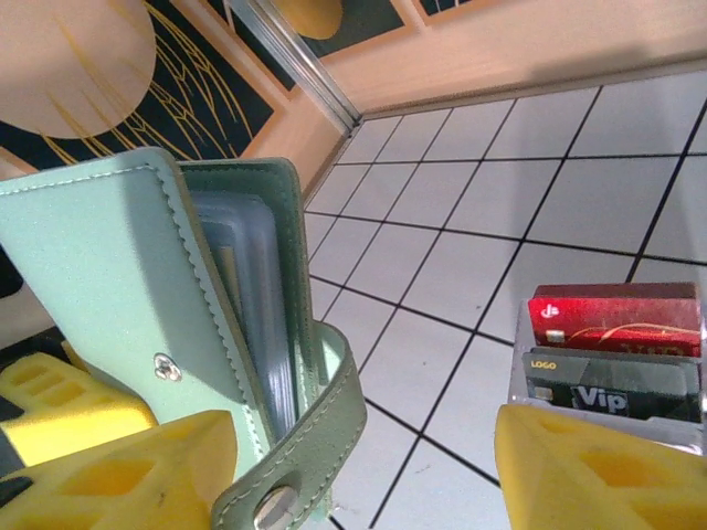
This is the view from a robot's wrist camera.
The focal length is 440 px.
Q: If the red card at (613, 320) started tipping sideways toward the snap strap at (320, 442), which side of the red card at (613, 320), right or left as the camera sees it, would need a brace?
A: Left.
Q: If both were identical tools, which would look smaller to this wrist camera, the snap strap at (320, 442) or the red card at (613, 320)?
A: The red card.
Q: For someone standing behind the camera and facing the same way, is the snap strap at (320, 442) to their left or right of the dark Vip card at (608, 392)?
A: Left.
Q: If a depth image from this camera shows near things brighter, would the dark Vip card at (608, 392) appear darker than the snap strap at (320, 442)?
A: Yes.
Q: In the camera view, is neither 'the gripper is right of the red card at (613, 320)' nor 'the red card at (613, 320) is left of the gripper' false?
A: No.
